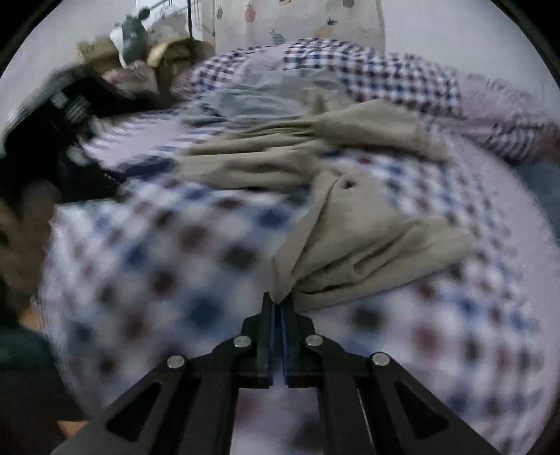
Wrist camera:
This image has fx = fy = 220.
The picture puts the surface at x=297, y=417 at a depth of 94 millimetres.
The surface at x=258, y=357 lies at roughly 71 millimetres from the camera.
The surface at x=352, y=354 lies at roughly 71 millimetres from the camera.
